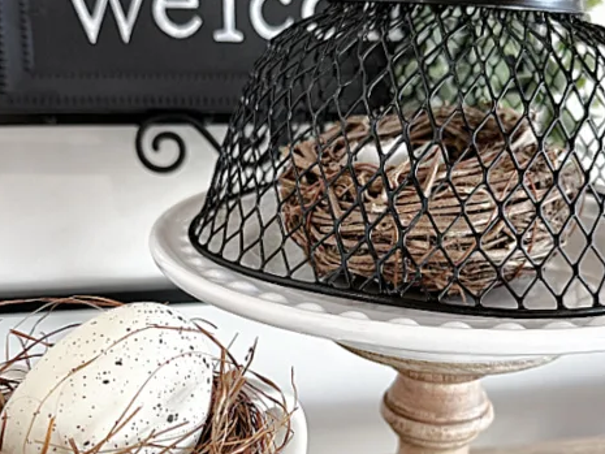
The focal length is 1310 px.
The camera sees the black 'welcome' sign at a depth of 60.2 centimetres.
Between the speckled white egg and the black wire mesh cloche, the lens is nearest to the speckled white egg.
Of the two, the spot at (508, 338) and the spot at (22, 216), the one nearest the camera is the spot at (508, 338).
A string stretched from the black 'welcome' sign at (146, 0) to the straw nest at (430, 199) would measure 21.2 centimetres.
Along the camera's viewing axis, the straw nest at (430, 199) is 46.2 centimetres out.
